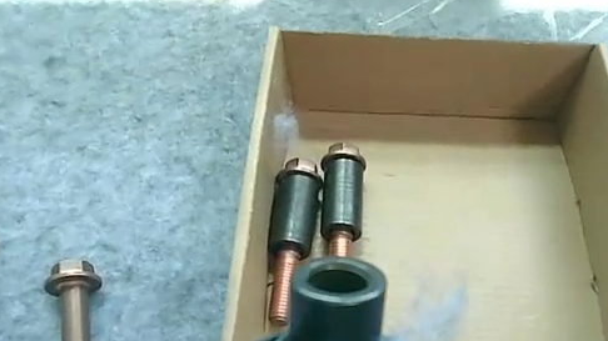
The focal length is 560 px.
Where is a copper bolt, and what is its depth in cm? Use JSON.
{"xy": [287, 260], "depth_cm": 23.1}
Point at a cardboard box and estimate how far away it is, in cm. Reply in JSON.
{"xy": [508, 185], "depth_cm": 27.2}
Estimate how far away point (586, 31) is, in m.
0.330
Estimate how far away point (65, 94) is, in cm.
28.8
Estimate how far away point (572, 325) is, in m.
0.236
